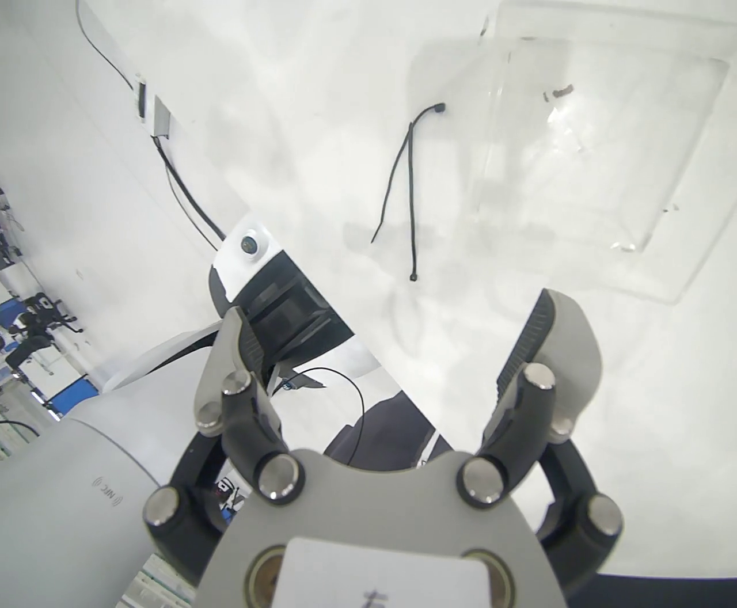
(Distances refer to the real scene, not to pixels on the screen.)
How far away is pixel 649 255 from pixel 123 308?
322.4 cm

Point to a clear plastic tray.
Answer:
[599,174]

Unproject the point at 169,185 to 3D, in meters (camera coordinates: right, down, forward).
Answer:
(-1.041, -0.511, 1.275)

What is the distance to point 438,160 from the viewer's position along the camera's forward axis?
0.502 feet

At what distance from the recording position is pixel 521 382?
3.01 inches

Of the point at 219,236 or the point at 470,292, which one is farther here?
the point at 219,236

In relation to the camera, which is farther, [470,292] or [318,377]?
[318,377]

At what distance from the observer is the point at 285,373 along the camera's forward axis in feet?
3.29

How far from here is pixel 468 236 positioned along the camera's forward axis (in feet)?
0.55

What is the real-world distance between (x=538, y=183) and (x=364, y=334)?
0.565ft

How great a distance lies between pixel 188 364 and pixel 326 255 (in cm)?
37.5

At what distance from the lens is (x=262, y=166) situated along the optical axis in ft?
0.65

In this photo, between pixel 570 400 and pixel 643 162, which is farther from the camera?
pixel 643 162

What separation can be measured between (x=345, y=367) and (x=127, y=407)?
0.60 m

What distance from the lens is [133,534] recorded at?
277 mm

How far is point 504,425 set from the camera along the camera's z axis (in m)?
0.07

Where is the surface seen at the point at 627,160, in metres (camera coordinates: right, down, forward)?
(0.112, -0.058, 0.122)

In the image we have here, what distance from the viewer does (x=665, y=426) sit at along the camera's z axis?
0.590 ft
